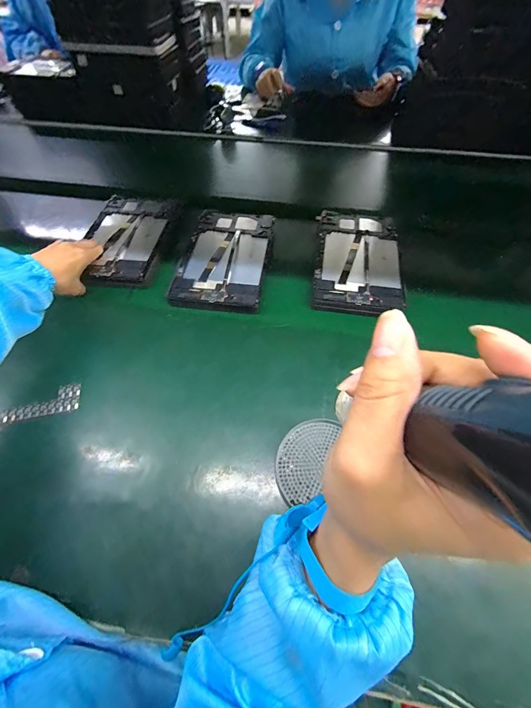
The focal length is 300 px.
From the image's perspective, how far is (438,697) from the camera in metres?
0.258

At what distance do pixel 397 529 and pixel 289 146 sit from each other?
93.0 cm

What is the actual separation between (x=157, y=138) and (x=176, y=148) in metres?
0.057

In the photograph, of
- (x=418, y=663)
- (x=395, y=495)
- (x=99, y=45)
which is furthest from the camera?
(x=99, y=45)

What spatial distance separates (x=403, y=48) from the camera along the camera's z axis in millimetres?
845

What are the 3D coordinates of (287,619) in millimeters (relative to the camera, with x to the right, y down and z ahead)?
(11, 141, 157)

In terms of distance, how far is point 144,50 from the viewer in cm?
69.6

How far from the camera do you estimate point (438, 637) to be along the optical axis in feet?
0.988

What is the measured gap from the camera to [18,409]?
0.392 metres

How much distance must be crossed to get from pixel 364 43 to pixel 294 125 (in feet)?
1.037

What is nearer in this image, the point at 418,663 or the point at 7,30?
the point at 418,663

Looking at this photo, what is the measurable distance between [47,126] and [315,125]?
0.760m

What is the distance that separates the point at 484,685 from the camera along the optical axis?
26.4cm

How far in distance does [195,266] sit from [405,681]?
0.566 m

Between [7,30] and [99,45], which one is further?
[7,30]

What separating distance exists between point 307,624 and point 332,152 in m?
0.964

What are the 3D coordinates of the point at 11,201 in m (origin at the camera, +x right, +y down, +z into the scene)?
(-0.566, -0.340, 0.661)

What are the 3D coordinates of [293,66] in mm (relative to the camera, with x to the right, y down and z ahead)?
(85, -886, 916)

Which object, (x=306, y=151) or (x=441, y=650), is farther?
(x=306, y=151)

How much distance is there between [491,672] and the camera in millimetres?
272

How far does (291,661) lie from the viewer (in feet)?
0.602

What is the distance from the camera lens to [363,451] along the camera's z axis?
0.105m

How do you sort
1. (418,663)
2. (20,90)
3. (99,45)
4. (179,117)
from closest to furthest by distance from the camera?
(418,663) → (99,45) → (20,90) → (179,117)
